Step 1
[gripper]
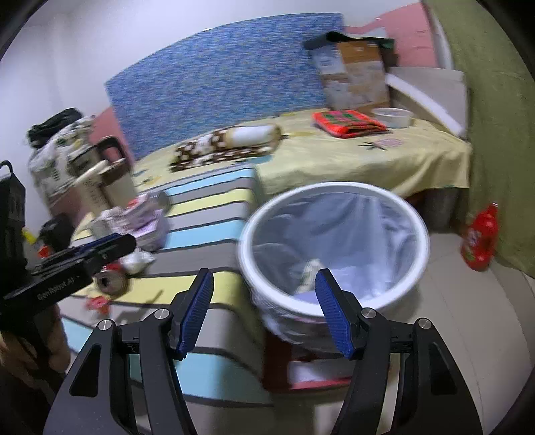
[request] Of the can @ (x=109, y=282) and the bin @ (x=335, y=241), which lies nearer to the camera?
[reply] can
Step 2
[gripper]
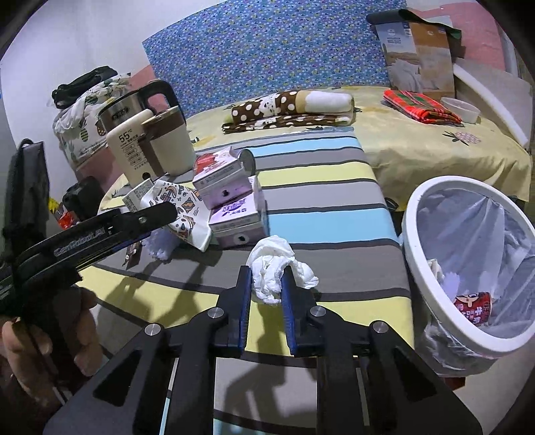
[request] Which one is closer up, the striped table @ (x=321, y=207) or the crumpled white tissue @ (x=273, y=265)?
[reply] crumpled white tissue
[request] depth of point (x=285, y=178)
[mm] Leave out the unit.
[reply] 283
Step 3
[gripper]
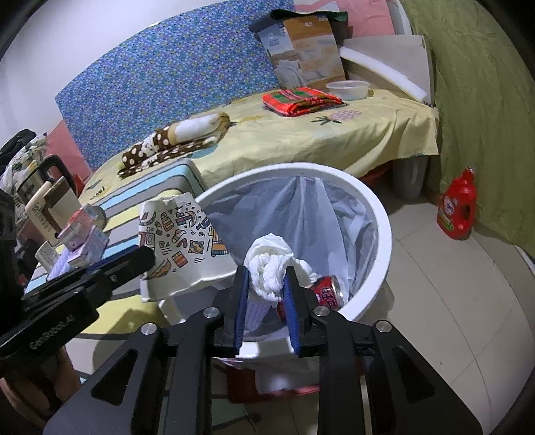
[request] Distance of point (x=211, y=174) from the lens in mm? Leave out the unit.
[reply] 549
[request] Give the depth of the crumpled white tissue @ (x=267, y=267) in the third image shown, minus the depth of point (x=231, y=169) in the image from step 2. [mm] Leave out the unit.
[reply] -72
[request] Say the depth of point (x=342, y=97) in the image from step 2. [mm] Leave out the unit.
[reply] 551
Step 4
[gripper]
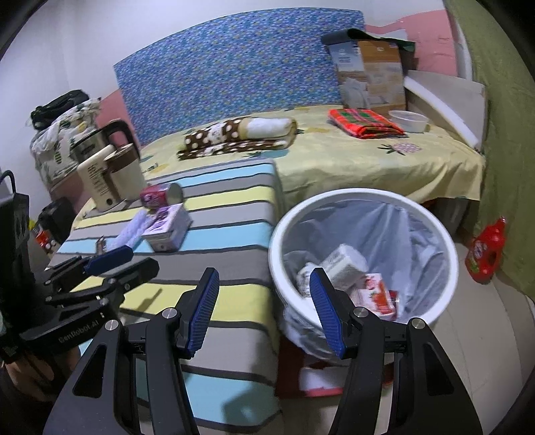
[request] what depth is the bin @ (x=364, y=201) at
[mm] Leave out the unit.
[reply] 304
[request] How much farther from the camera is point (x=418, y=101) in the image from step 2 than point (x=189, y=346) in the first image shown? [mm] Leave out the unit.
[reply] 520
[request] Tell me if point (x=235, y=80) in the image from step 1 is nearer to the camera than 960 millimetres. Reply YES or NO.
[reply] NO
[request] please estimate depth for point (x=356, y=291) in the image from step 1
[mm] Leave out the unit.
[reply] 323
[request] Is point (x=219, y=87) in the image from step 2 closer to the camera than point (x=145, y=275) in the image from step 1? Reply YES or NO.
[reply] NO
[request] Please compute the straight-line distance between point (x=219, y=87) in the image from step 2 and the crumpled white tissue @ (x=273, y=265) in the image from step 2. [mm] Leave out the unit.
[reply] 1498
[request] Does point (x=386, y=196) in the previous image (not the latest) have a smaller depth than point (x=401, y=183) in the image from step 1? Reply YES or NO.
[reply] NO
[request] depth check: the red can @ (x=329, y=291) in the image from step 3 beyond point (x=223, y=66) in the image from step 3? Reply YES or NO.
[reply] NO
